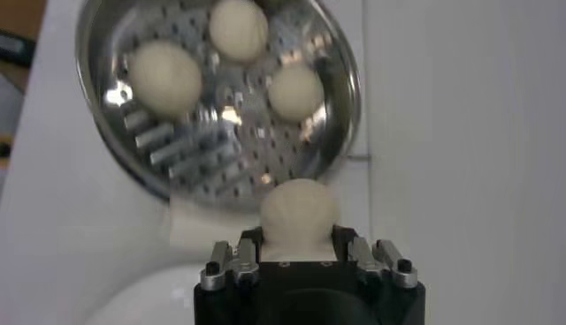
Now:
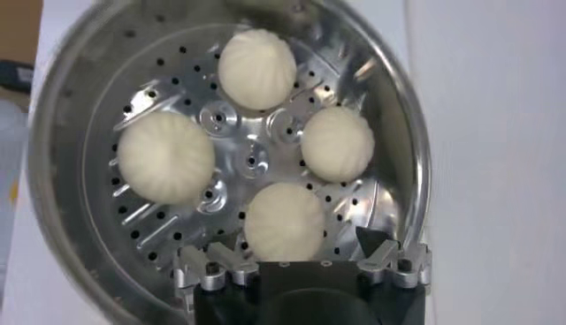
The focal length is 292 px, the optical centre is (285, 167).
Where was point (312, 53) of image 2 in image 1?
[282, 25]
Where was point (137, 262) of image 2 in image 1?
[135, 154]
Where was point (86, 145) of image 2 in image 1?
[103, 60]
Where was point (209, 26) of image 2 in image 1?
out of view
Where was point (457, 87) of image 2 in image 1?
[397, 79]
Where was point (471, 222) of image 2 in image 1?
[401, 184]
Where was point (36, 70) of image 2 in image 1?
[42, 14]
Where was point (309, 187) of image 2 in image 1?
[272, 123]
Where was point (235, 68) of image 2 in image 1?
[223, 22]
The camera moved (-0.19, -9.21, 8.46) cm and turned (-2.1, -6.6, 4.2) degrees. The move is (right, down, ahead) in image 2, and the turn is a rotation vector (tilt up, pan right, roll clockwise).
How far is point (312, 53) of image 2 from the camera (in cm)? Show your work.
Match in image 1: (282, 25)
Lens distortion: small
Without the rotation = (282, 25) rotated by (2.1, 6.6, -4.2) degrees = (305, 10)
Parallax in y = 10 - 53 = -43 px
Pixels from centre = 10 - 167 = -157 px
Depth = (focal length * move down - pixels from centre * move ahead) / parallax = (292 * (-9.21) - (-157) * 8.46) / (-43) = (-2689.32 - (-1328.22)) / (-43) = -1361.1 / (-43) = 31.7 cm
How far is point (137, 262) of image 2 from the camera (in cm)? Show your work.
Match in image 1: (135, 154)
Lens distortion: small
Without the rotation = (135, 154) rotated by (2.1, 6.6, -4.2) degrees = (174, 153)
Parallax in y = 153 - 262 = -109 px
Pixels from centre = 153 - 167 = -14 px
Depth = (focal length * move down - pixels from centre * move ahead) / parallax = (292 * (-9.21) - (-14) * 8.46) / (-109) = (-2689.32 - (-118.44)) / (-109) = -2570.88 / (-109) = 23.6 cm
